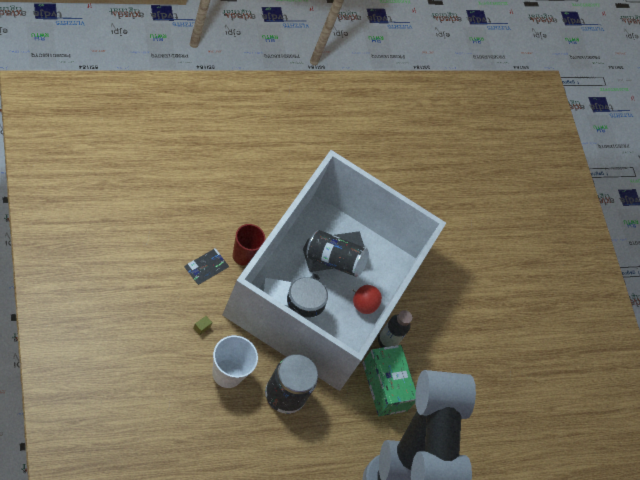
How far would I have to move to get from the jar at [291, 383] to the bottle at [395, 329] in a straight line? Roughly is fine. 0.3 meters
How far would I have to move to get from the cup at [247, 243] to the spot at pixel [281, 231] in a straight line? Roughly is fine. 0.1 meters
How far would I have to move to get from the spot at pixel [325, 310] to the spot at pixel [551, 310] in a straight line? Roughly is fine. 0.5 meters
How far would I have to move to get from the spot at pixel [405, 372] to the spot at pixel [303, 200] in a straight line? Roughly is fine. 0.4 meters
